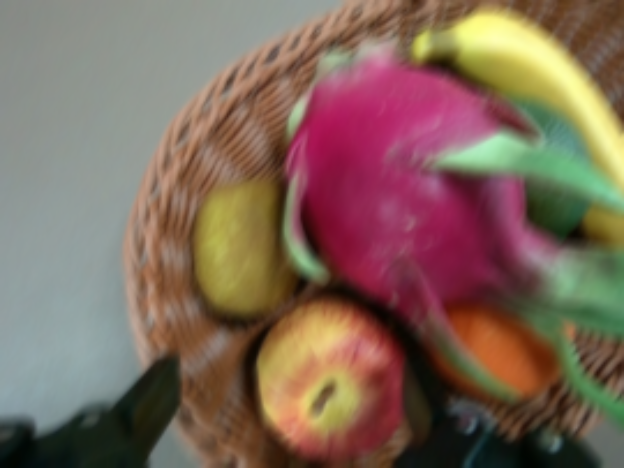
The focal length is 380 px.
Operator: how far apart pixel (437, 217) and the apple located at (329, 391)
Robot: 9.0 centimetres.
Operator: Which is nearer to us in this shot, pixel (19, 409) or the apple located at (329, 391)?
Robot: The apple located at (329, 391).
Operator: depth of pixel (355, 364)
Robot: 16.1 centimetres.
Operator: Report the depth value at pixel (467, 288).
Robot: 15.3 centimetres.
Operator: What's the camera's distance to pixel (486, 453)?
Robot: 9.7 centimetres.
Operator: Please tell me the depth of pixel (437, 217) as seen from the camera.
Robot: 13.8 centimetres.
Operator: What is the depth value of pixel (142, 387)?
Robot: 12.3 centimetres.
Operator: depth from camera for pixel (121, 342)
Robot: 22.1 centimetres.
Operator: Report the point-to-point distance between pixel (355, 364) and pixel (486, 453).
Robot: 7.0 centimetres.
